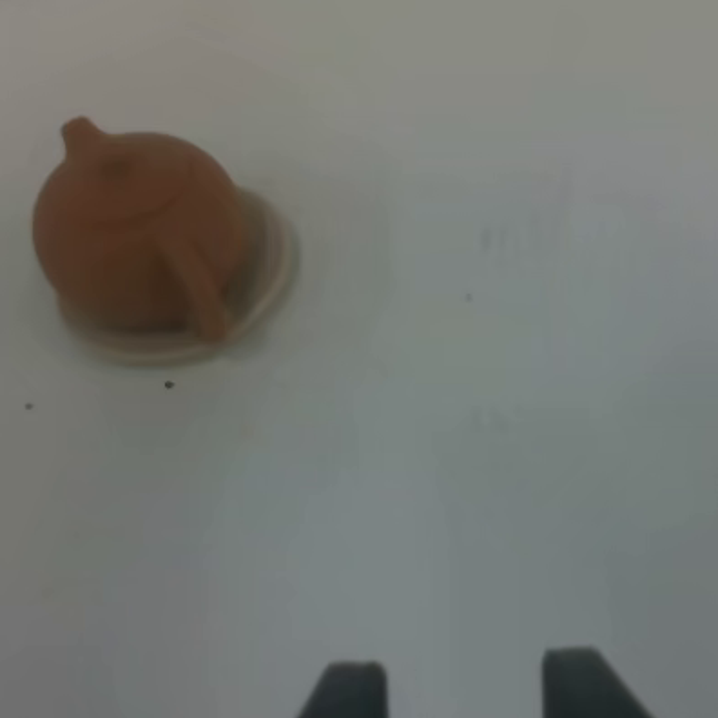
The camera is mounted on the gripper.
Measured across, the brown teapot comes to 9 cm.
